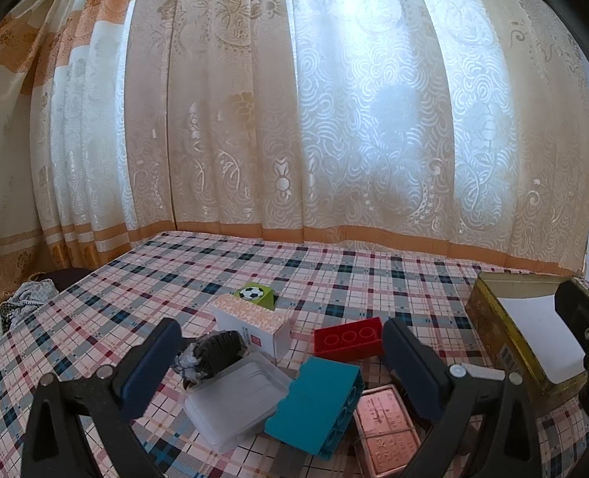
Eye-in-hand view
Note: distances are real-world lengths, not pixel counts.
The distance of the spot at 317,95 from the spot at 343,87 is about 5.8 cm.
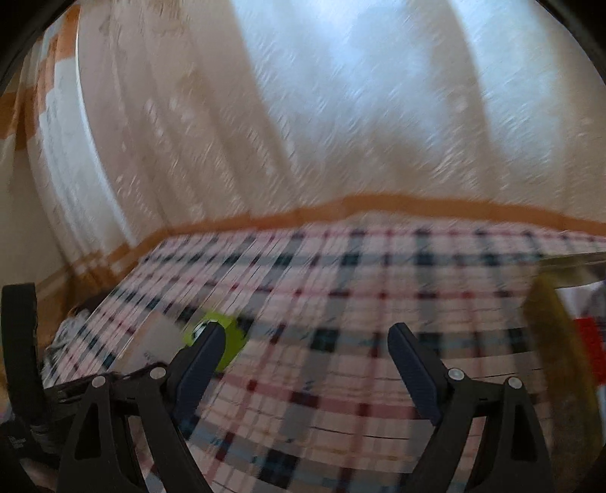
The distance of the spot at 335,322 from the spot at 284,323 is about 4.6 cm.
